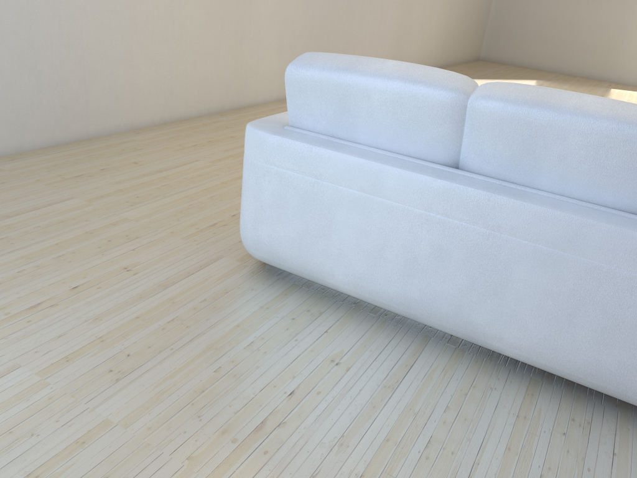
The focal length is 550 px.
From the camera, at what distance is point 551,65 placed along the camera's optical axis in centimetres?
1072

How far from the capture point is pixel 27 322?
5.65ft

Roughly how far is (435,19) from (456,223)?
7568mm

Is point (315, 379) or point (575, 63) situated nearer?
point (315, 379)

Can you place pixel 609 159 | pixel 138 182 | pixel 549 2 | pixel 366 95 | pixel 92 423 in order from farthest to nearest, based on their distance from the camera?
pixel 549 2, pixel 138 182, pixel 366 95, pixel 609 159, pixel 92 423

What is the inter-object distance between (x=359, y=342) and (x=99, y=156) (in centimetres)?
214

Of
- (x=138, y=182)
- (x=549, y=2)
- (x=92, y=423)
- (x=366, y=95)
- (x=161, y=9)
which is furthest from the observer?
(x=549, y=2)

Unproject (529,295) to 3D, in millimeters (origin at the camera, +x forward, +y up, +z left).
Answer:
(1625, -168, -622)

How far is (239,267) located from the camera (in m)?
2.19

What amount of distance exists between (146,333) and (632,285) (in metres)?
1.42

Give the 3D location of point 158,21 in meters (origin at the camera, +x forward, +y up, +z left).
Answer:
(3.70, 1.46, 1.07)

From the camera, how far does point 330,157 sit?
1812 mm

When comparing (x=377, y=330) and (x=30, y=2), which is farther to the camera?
(x=30, y=2)

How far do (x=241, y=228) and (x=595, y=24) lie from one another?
10.4 meters

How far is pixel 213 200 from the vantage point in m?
2.80

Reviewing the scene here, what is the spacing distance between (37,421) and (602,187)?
1.62 metres

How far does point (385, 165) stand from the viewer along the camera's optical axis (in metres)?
1.73

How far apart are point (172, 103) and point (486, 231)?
9.97ft

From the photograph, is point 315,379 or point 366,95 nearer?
point 315,379

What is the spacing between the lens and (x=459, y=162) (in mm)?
1764

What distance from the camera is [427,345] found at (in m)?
1.85

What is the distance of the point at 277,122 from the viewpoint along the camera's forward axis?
2049mm

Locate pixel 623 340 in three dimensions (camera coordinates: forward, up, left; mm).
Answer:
(1532, -282, -847)
